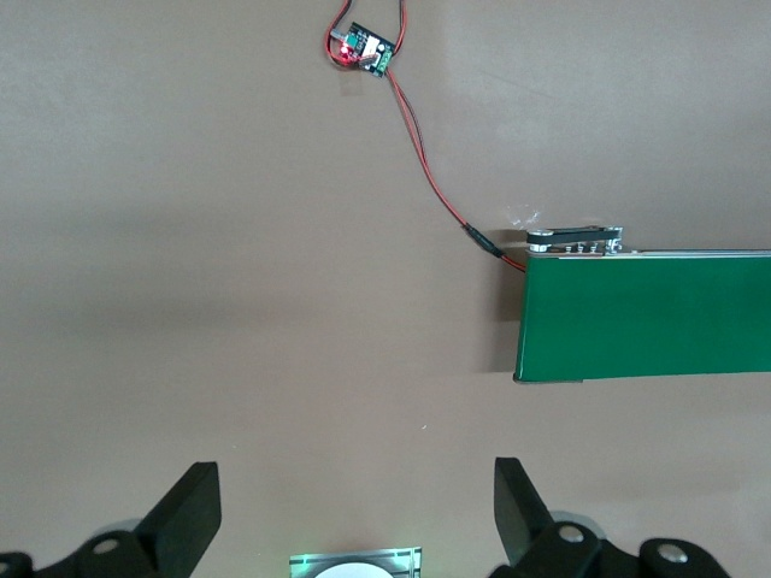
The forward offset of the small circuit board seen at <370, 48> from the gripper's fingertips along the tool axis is 33.6 cm.
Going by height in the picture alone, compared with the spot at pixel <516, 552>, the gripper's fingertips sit higher.
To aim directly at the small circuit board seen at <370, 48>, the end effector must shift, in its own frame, up.
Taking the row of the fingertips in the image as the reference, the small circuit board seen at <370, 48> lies above it.
